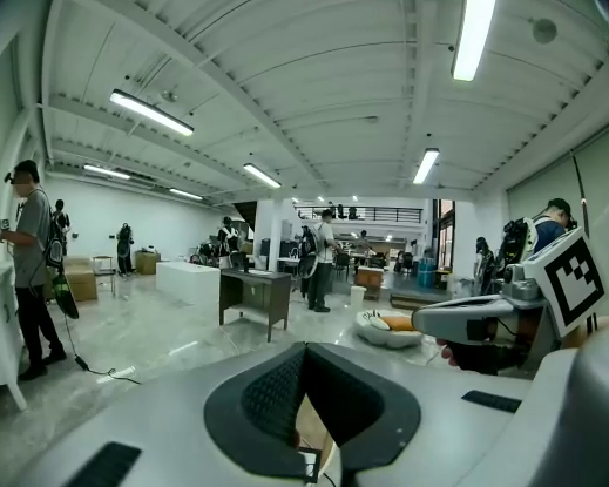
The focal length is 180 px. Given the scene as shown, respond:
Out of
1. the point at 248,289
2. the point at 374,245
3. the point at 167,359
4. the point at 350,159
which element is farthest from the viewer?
the point at 374,245

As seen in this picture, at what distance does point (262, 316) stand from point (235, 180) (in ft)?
12.227

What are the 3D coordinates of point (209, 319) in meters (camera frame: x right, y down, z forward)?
(-1.381, 1.085, 2.239)

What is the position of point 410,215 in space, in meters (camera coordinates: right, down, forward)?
(3.782, -1.065, 5.855)

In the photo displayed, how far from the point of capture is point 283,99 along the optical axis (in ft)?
6.466

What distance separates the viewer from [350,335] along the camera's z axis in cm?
227.8

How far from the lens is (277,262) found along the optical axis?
5.426 metres

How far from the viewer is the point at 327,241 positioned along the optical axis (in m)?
3.238

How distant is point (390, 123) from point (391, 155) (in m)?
0.912

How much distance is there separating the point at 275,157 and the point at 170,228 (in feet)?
13.768

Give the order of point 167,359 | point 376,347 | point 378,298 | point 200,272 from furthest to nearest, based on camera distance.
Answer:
point 378,298, point 200,272, point 376,347, point 167,359

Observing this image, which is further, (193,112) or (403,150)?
(403,150)

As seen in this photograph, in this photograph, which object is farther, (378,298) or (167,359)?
(378,298)

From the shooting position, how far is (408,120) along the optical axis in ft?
6.646

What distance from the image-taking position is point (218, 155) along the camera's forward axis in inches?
135.12

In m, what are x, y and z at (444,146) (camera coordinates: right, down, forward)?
(2.292, -1.663, 2.334)

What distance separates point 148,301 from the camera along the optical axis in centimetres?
247.1

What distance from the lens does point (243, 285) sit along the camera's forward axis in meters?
2.488

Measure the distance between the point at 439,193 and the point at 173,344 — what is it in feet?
19.585

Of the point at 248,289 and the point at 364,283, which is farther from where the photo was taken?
the point at 364,283

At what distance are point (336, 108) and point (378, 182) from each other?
2687 mm

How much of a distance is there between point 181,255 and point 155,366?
4858 millimetres

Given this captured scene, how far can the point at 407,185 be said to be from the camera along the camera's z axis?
4195mm
